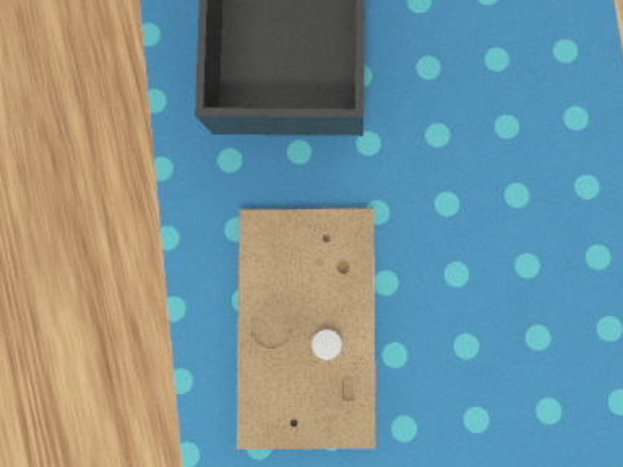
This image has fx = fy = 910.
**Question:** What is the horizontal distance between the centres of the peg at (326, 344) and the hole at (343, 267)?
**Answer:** 0.052 metres.

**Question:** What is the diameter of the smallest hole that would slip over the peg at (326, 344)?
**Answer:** 0.019 metres.

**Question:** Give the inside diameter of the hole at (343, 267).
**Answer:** 0.009 metres.

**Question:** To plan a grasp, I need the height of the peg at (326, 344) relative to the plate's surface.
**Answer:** 0.009 metres.

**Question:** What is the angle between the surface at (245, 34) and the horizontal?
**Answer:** 0°.

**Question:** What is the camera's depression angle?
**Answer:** 85°.

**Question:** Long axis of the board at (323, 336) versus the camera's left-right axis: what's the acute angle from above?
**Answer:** 90°.

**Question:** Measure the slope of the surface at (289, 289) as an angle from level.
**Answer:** 0°.

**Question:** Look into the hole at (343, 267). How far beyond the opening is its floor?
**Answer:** 0.005 metres.

